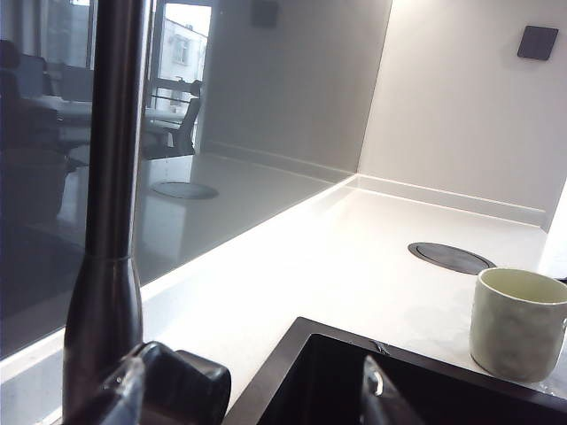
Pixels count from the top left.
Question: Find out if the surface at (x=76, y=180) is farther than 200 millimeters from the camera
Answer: yes

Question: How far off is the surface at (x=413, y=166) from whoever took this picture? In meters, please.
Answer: It's roughly 1.253 meters from the lens.

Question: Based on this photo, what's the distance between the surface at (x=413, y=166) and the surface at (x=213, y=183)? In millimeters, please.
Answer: About 908 millimeters.

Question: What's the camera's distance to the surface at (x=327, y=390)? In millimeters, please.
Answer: Approximately 446 millimeters.

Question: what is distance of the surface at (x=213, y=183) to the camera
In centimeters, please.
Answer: 48.7 centimeters from the camera.

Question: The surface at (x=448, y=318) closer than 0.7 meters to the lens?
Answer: yes

